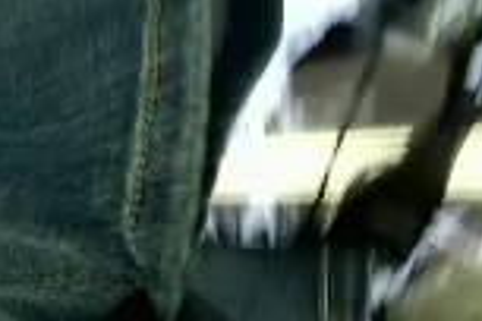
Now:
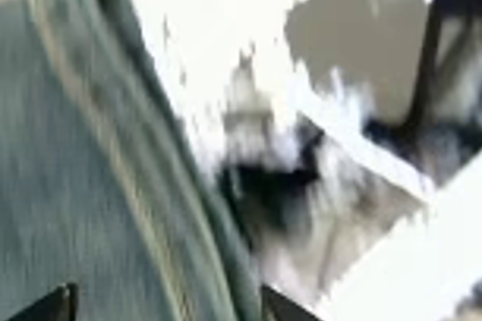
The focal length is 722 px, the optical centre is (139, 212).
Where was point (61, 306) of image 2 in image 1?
on the gripper
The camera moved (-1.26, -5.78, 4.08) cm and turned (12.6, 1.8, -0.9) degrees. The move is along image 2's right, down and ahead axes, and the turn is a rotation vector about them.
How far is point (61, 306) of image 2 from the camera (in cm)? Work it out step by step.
Match in image 1: it moves with the camera, so can't triangulate
Estimated depth ≈ 15.1 cm
